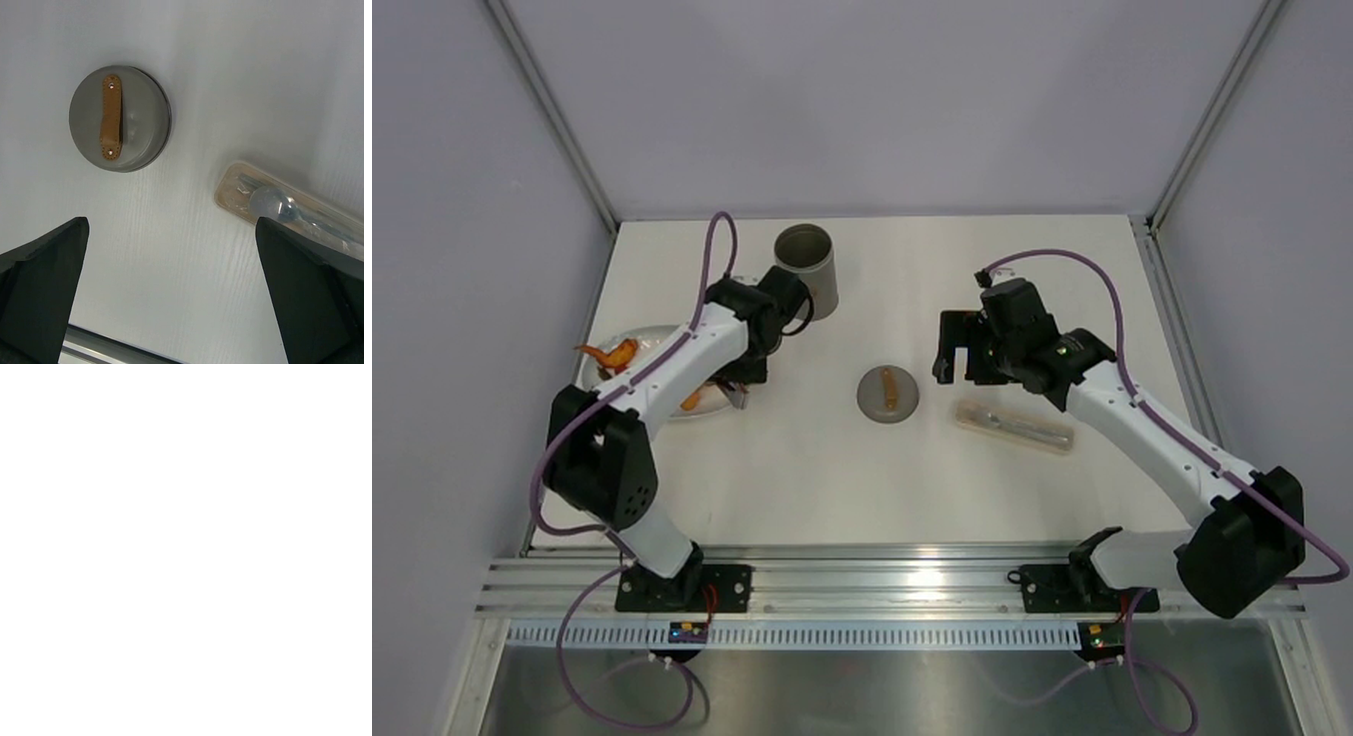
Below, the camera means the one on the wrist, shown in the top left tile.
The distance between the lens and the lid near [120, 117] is 282 millimetres.
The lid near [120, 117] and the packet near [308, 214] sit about 197 millimetres from each other.
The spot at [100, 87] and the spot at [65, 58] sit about 70 millimetres from each other.
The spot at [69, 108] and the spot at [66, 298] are 234 millimetres apart.
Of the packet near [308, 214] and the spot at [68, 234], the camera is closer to the spot at [68, 234].
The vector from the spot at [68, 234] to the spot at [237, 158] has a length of 204 millimetres.
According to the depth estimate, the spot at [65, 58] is 321 millimetres from the camera.
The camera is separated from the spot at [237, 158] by 293 millimetres.
